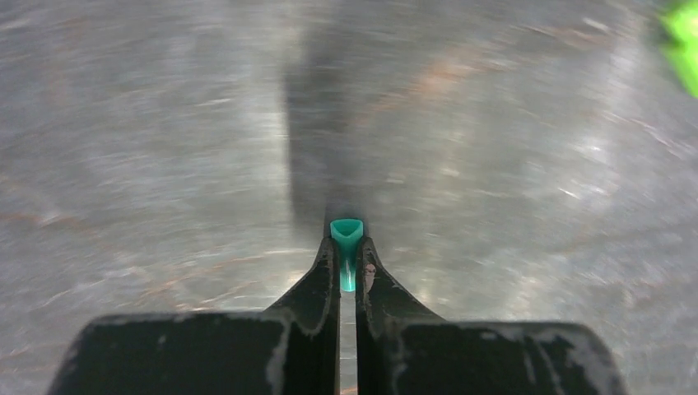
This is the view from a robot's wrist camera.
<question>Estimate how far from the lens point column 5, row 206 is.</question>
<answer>I'd estimate 137 mm.</answer>
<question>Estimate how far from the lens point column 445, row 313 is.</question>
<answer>I'd estimate 177 mm.</answer>
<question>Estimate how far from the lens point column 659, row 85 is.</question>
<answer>I'd estimate 121 mm.</answer>
